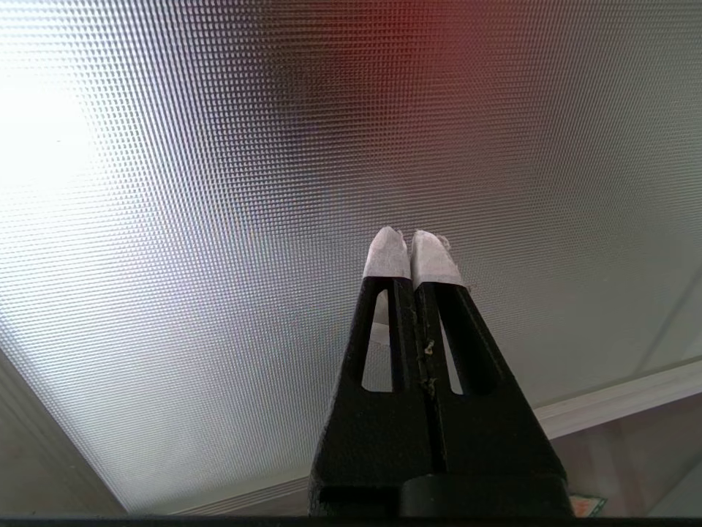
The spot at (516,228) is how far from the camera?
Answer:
307 mm.
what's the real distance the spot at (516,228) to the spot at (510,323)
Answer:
85 mm.
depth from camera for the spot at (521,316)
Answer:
350 mm.
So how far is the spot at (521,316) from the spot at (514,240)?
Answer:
69 mm.
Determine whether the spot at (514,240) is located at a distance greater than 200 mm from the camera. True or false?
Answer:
True.
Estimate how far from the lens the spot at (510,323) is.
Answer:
356 mm.
